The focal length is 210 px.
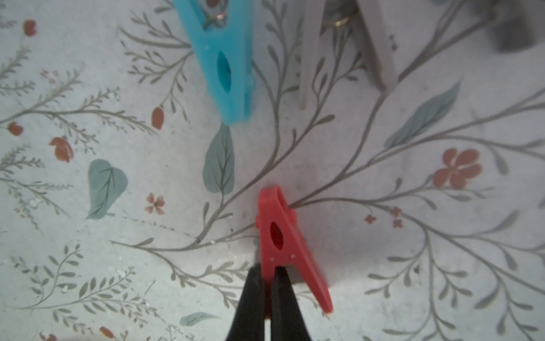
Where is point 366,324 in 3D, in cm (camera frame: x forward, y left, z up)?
(10.2, -4.5, -6.8)

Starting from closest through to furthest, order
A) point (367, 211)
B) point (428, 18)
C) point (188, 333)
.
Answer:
point (428, 18)
point (367, 211)
point (188, 333)

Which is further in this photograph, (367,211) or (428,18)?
(367,211)

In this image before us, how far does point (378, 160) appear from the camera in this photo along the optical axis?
0.080 metres

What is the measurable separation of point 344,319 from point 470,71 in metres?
0.108

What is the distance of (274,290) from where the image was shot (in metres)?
0.083

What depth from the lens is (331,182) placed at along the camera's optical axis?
0.085 meters

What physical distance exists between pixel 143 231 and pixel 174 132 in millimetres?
51

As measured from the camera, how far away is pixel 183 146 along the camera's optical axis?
0.087 metres

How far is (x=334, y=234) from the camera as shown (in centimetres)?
9.1

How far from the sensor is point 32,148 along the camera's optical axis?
0.096m

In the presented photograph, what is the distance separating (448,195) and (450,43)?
5.0 cm

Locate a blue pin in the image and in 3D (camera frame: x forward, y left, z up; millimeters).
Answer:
[224,62], at (67, 16, 33)

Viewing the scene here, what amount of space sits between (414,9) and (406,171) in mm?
51

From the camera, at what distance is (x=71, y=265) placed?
0.114 meters

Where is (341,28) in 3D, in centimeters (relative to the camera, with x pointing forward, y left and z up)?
(6.9, -2.3, 4.5)

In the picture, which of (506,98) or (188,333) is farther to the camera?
(188,333)

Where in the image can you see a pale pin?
(373, 54)

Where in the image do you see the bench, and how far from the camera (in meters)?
(70, 205), 0.103 meters

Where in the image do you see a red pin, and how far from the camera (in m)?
(281, 238), 0.082 m

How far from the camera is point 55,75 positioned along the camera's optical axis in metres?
0.084
